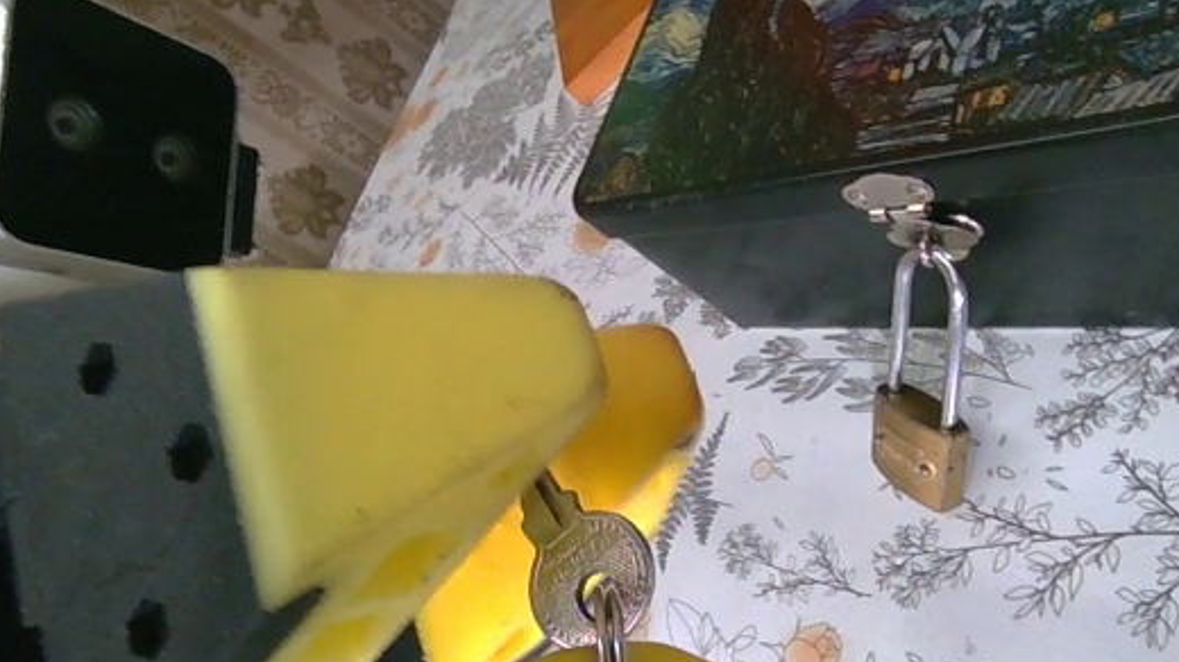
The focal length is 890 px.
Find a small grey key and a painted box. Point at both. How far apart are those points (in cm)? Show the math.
Small grey key: at (583, 549), depth ≈ 9.6 cm
Painted box: at (1053, 17), depth ≈ 18.5 cm
Gap across the image ≈ 13.4 cm
Depth gap = 18.5 − 9.6 = 8.9 cm
Straight-line distance = √(gap across the image² + depth gap²) = √(13.4² + 8.9²) = 16.1 cm
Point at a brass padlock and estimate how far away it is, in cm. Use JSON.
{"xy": [921, 436], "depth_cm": 23.6}
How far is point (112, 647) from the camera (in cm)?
8.6
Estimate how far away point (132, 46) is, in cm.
14.7
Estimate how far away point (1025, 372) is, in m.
0.25
